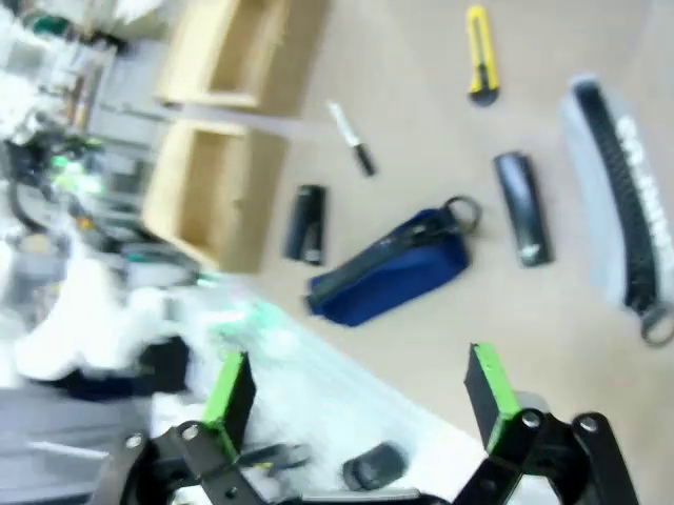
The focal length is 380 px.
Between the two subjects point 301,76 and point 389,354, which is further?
point 301,76

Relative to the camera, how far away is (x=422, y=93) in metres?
0.46

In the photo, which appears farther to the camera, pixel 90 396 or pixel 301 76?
pixel 90 396

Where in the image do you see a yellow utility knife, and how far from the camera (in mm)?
[480, 53], 403 mm

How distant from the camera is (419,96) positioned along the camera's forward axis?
0.46 m

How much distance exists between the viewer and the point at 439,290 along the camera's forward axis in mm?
446

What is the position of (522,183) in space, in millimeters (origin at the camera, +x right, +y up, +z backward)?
(182, 75, -343)

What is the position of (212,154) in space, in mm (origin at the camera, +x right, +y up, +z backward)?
(-251, 210, -719)

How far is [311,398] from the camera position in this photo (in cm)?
78.3

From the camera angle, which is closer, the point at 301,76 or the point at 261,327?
the point at 301,76

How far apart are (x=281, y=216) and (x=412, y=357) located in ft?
1.04

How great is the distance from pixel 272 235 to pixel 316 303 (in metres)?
0.22

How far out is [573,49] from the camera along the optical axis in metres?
0.33

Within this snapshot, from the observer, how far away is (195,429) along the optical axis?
0.10 metres

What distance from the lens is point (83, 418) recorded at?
9.862ft

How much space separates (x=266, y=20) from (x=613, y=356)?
820 millimetres

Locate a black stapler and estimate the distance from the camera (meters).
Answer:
(309, 224), 0.549 meters

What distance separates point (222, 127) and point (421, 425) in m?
0.62

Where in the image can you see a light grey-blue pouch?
[621, 200]

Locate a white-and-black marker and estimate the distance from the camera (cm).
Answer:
(351, 140), 53.5 cm

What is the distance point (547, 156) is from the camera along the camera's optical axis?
14.19 inches
